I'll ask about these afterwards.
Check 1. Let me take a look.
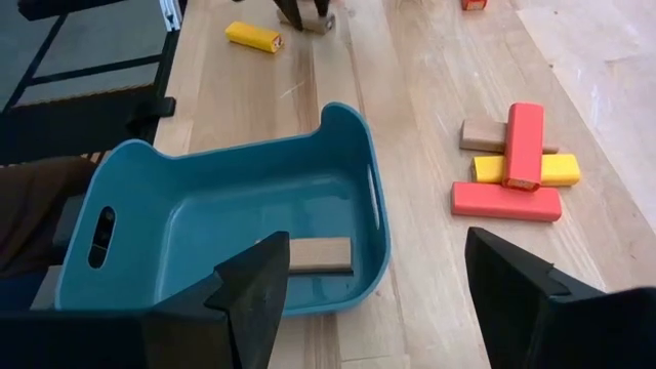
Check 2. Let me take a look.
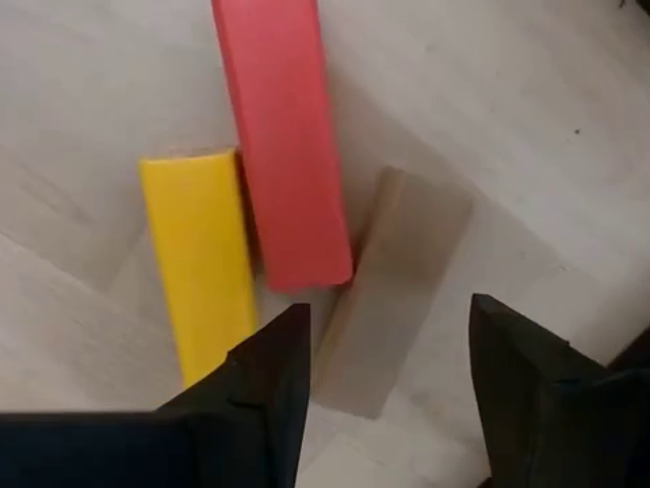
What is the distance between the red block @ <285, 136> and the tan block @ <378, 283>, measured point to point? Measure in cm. 5.3
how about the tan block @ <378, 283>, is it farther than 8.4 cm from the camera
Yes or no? Yes.
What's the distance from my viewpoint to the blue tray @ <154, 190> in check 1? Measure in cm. 28.1
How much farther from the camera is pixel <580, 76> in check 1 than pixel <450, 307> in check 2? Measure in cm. 17.4
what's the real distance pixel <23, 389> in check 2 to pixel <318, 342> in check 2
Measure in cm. 9.6
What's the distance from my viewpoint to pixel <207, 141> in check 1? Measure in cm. 34.7
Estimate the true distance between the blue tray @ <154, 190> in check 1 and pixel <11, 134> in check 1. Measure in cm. 213.2
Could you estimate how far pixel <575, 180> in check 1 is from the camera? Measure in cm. 25.3
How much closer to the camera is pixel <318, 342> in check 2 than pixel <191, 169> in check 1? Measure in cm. 14.2
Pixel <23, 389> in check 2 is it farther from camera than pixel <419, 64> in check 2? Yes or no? Yes.
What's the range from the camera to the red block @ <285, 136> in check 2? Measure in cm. 10.6
